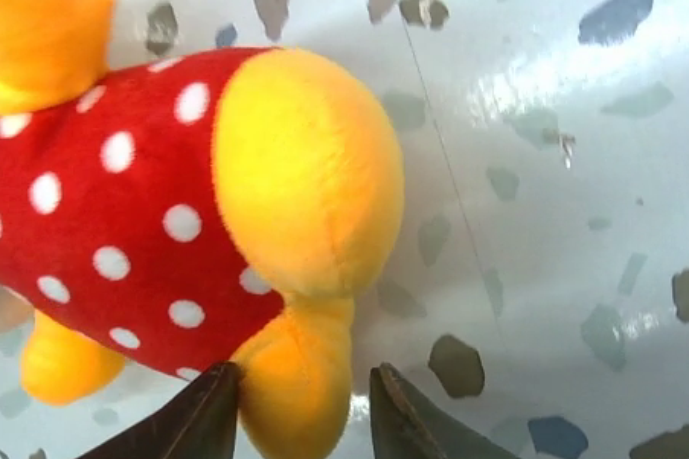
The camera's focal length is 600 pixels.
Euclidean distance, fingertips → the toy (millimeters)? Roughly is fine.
52 millimeters
